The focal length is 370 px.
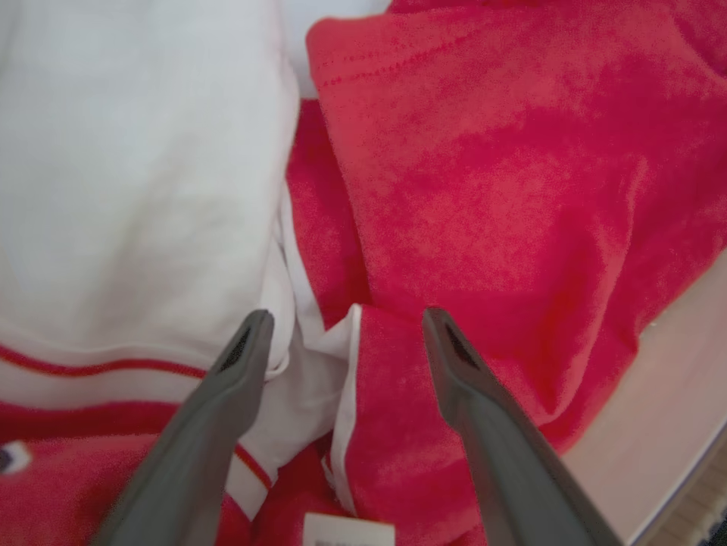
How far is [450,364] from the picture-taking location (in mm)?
82

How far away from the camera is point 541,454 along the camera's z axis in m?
0.060

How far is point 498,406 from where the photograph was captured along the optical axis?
0.229ft

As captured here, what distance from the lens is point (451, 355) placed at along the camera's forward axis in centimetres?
8.4

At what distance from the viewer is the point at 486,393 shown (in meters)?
0.073

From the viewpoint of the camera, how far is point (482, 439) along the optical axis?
0.068 m

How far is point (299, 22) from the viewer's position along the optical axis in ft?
0.442
